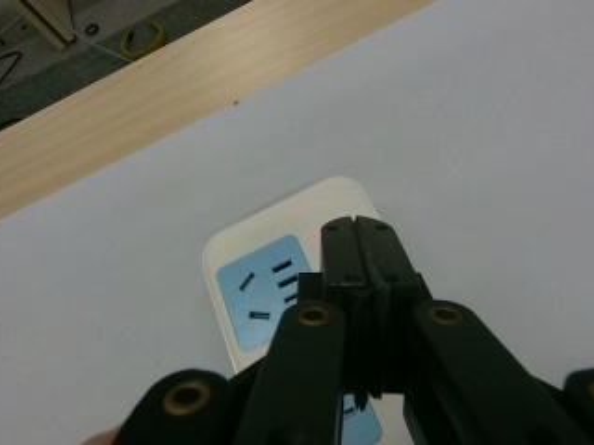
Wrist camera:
In terms of distance to the camera, between the point at (x=227, y=206) and the white power strip at (x=255, y=269) the larger belongs to the point at (x=227, y=206).
Of the pair the point at (x=513, y=305) and the point at (x=524, y=80), the one farther out is the point at (x=524, y=80).
The Euclidean distance from the point at (x=513, y=305) to the white power strip at (x=255, y=269) measures 10.2 centimetres.
